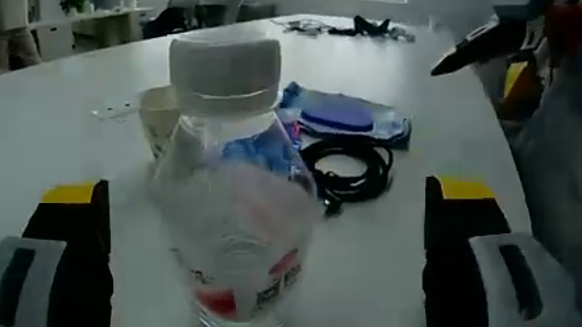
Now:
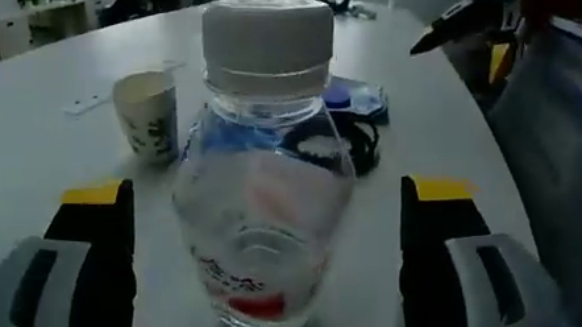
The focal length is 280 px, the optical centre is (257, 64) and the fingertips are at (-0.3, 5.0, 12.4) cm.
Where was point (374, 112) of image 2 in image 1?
[395, 137]
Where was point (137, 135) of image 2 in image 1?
[158, 142]
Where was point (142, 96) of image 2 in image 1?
[166, 107]
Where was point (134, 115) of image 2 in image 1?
[157, 124]
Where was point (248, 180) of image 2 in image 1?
[218, 187]
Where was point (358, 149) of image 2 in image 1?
[372, 172]
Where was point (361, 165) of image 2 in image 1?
[372, 187]
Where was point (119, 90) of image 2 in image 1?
[146, 100]
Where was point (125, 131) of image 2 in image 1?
[148, 138]
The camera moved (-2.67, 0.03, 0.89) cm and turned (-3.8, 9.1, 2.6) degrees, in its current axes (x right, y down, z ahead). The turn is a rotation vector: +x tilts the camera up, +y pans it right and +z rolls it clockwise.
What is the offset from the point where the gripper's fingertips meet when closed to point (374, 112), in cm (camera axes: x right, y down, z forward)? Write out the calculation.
In image 1: (395, 137)
Lens distortion: too large to triangulate
Depth by eye: about 33.5 cm
Right of the camera: about 15.0 cm
Down from the camera: about 6.2 cm
From the fingertips = (right, down, depth) - fingertips = (15.0, 6.2, 33.5) - (-0.3, 5.0, 12.4) = (15.3, 1.2, 21.1) cm
Is that point where the fingertips would close? no
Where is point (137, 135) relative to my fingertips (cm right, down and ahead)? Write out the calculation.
In image 1: (158, 142)
Lens distortion: too large to triangulate
Depth by eye: about 24.0 cm
Right of the camera: about -11.3 cm
Down from the camera: about 6.6 cm
From the fingertips = (right, down, depth) - fingertips = (-11.3, 6.6, 24.0) - (-0.3, 5.0, 12.4) = (-11.0, 1.6, 11.6) cm
Is that point where the fingertips would close? no
